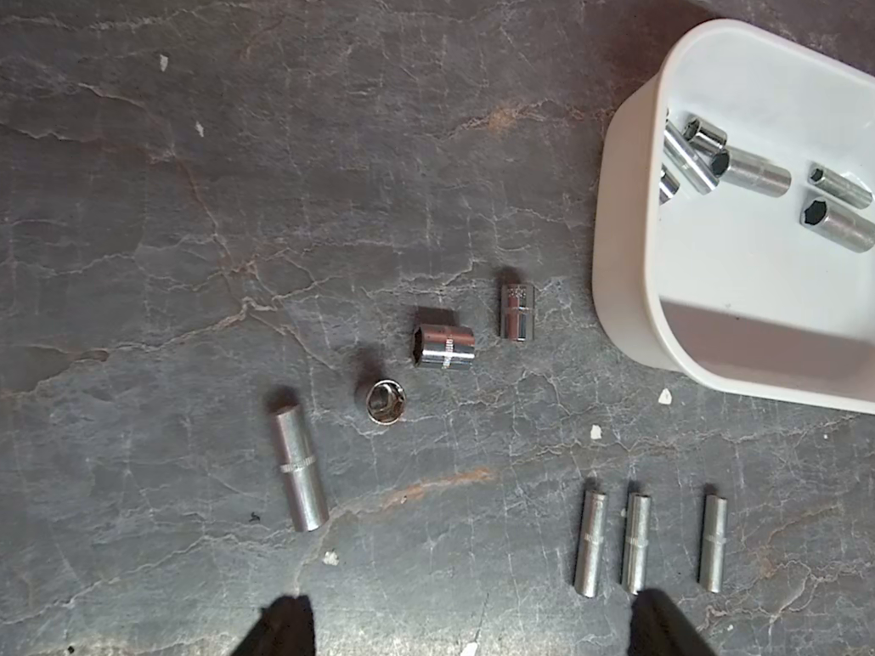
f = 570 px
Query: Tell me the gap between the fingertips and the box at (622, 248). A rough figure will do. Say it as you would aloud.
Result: twenty centimetres
